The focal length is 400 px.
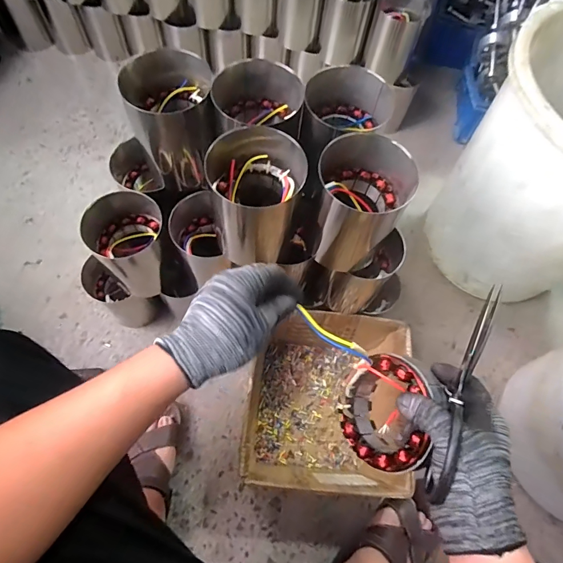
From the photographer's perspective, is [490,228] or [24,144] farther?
[24,144]

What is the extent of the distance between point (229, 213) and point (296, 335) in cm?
36.8

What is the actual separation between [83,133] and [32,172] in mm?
167

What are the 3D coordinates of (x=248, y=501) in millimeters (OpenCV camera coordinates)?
(-62, 415, 747)

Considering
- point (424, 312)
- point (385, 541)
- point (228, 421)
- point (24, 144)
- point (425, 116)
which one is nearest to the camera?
point (385, 541)

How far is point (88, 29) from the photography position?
1.11m

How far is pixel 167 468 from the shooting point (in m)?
0.70

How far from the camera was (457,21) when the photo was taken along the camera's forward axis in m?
1.16

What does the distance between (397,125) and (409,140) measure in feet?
0.19

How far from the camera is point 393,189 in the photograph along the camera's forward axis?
1.785 ft

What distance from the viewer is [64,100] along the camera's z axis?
1.13 meters

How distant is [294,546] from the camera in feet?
2.38

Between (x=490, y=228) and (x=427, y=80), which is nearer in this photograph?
(x=490, y=228)

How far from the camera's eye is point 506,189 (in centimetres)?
66.3

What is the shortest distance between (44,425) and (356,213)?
15.85 inches

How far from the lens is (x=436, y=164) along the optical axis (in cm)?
106.2

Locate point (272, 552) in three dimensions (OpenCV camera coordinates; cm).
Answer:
(-1.7, 49.2, 71.8)

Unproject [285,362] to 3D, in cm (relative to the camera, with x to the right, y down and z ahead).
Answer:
(0.9, 17.2, 83.5)

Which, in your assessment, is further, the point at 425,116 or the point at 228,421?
the point at 425,116

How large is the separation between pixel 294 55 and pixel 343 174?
0.69 m

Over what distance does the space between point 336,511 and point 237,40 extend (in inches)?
45.86

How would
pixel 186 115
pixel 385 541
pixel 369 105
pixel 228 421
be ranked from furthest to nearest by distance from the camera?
pixel 228 421
pixel 385 541
pixel 369 105
pixel 186 115

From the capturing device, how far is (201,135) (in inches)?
22.73
